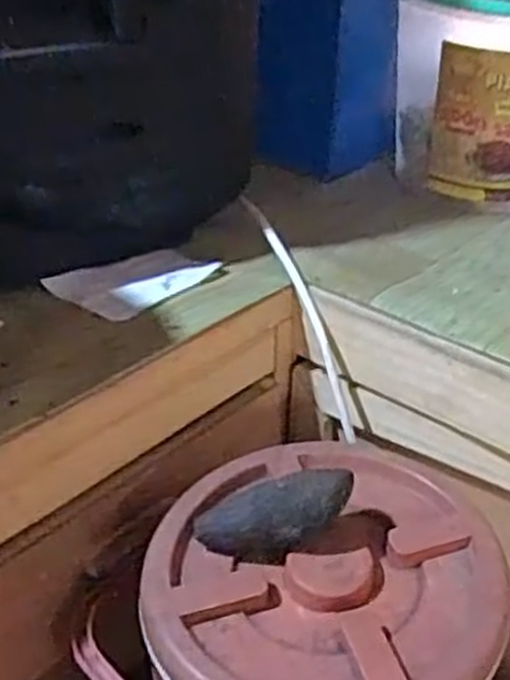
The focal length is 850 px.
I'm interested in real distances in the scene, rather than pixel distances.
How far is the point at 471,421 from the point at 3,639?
422 mm

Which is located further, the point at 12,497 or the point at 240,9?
the point at 240,9

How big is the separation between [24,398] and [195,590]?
19.2cm

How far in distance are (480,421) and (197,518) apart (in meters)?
0.264

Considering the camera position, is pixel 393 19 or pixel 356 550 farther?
pixel 393 19

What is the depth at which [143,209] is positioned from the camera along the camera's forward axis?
817 mm

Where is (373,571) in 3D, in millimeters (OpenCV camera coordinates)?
(90, 176, 631)

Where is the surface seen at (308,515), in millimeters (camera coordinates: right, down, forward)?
(39, 129, 615)

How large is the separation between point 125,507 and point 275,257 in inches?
11.20

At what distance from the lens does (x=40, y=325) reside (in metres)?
0.757

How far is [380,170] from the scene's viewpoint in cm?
105.8

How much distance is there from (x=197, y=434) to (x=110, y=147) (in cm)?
26.3

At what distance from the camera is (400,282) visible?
827 millimetres

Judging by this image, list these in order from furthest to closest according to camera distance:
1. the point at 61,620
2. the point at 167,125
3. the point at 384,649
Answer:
the point at 167,125, the point at 61,620, the point at 384,649

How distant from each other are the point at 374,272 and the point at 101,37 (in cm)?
32.0

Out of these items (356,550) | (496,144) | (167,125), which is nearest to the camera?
(356,550)

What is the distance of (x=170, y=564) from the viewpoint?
2.076 feet

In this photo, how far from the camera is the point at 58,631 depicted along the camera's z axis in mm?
706

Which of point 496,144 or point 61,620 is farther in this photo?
point 496,144

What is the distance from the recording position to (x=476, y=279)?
0.836 meters

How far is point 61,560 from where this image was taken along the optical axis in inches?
27.46

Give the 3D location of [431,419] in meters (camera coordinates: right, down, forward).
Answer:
(0.164, 0.074, 0.773)

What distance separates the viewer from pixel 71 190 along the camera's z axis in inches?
30.72
